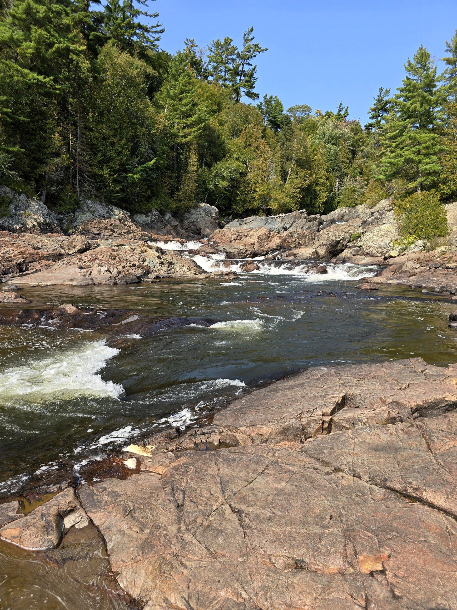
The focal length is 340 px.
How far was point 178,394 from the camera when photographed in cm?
666

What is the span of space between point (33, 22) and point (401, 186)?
35619mm

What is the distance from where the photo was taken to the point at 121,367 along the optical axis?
26.2ft

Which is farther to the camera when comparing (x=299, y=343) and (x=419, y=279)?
(x=419, y=279)

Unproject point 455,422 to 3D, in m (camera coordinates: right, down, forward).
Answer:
(2.96, 1.52, 4.45)

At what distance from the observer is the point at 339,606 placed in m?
2.31

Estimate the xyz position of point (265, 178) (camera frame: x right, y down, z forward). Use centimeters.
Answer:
(553, -1877, 5075)

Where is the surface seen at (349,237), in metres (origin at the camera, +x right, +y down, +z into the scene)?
(12.10, -6.71, 34.25)

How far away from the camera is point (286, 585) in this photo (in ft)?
8.21

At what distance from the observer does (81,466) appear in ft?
14.5

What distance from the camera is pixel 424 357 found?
27.8 ft

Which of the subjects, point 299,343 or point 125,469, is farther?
point 299,343

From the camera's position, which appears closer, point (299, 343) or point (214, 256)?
point (299, 343)

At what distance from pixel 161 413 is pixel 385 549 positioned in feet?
13.2

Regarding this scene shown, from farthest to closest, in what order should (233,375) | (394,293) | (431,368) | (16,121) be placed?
(16,121)
(394,293)
(233,375)
(431,368)

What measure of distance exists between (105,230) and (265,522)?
2863 cm

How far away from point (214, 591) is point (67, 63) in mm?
37843

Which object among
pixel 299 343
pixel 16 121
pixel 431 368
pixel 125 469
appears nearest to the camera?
pixel 125 469

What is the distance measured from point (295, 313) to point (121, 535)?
36.4 feet

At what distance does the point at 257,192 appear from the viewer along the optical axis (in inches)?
1927

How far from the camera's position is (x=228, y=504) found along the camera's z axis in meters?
3.32

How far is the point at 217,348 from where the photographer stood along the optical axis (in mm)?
9258

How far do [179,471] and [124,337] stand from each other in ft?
21.7
